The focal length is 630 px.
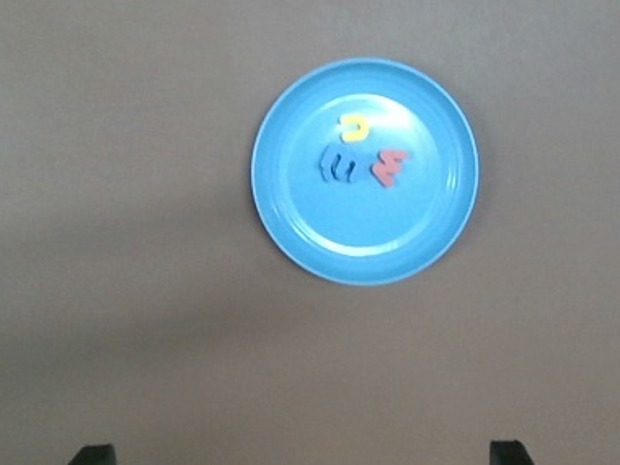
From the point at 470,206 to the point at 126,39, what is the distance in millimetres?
333

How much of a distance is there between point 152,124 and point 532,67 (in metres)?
0.34

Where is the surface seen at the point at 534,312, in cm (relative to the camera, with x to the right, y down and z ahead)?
(21.4, 7.6, 59.0)

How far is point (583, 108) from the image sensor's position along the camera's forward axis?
1.818 ft

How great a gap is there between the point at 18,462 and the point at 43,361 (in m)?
0.11

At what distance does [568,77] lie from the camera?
0.55 meters

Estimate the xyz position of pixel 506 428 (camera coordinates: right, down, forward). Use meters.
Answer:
(0.193, 0.192, 0.611)

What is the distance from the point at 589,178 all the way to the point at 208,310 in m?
0.37

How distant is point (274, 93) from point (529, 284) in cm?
29.4

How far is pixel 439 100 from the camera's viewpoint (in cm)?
54.3

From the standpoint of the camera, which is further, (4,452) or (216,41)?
(4,452)

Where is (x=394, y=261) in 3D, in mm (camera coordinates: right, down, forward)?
(76, 26, 569)

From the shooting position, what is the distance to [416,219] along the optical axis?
0.57 meters

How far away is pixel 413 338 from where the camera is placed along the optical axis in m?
0.60

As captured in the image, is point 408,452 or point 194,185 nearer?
point 194,185

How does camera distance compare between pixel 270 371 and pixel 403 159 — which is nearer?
pixel 403 159

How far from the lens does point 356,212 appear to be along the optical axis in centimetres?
57.1

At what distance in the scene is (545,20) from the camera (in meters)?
0.54

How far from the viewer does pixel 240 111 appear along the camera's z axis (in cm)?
56.2

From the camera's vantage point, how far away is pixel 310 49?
1.810 feet

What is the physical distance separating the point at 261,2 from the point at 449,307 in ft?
1.06
